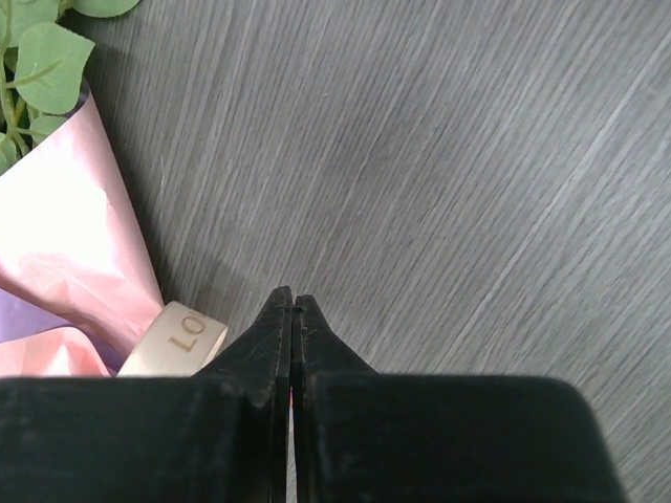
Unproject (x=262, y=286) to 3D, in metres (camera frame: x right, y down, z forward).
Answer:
(-0.035, 0.017, 0.214)

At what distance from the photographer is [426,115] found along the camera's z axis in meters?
0.17

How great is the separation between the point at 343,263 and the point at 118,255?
9.8cm

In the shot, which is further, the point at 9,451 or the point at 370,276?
the point at 370,276

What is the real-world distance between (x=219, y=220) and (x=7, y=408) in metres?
0.18

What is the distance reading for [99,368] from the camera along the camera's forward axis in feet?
0.65

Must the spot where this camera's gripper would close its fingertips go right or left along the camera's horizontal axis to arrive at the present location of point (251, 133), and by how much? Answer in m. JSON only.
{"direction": "left", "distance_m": 0.022}

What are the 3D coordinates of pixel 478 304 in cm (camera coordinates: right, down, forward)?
(5.8, 2.2, 19.0)

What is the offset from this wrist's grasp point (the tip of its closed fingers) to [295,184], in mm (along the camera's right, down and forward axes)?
(-4, -46, 46)

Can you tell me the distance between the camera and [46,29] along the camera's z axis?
0.16 meters

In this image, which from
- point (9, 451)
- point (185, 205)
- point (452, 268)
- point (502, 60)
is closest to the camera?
point (9, 451)

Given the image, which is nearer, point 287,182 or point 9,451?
point 9,451

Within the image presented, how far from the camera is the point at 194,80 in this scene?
193 mm

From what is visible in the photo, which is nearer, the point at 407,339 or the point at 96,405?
the point at 96,405

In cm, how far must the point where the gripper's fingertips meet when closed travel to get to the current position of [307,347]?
5.3

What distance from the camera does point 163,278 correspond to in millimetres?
228

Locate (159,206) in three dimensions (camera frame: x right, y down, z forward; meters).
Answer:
(-0.086, -0.022, 0.216)

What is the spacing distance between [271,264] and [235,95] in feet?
0.25

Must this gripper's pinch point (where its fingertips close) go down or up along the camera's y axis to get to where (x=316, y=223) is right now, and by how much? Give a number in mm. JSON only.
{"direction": "up", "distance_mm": 29}

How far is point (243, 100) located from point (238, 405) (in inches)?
6.76

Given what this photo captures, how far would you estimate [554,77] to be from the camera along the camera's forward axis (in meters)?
0.16

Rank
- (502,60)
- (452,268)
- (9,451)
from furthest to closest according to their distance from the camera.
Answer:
(452,268) > (502,60) > (9,451)

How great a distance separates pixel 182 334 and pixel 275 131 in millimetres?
91

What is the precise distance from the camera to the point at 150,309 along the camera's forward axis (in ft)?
0.67

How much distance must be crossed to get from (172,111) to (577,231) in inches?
6.84

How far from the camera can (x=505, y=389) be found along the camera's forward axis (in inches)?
1.40

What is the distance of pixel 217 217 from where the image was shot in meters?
0.21
